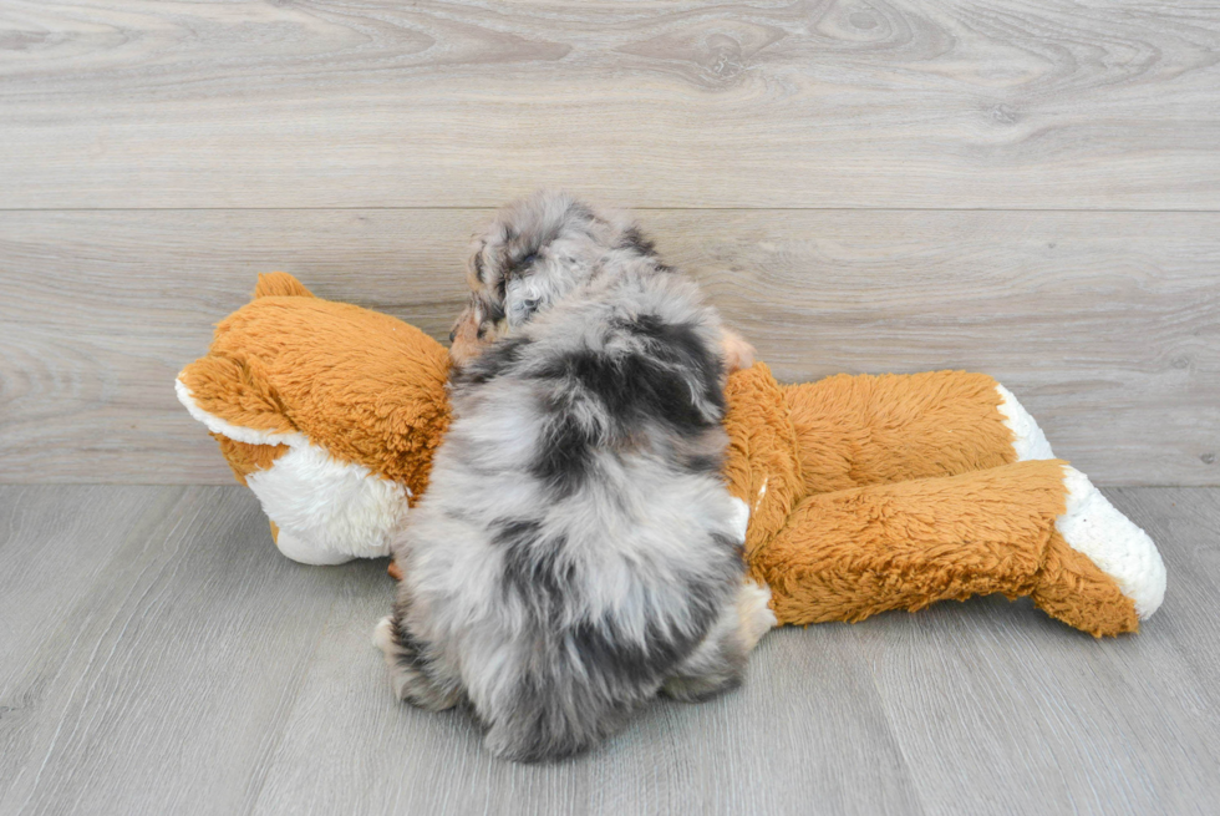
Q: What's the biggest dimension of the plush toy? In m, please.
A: 0.513 meters
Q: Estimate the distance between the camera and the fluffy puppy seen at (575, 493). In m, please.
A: 0.476 meters
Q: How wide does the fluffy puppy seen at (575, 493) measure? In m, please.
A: 0.142 meters
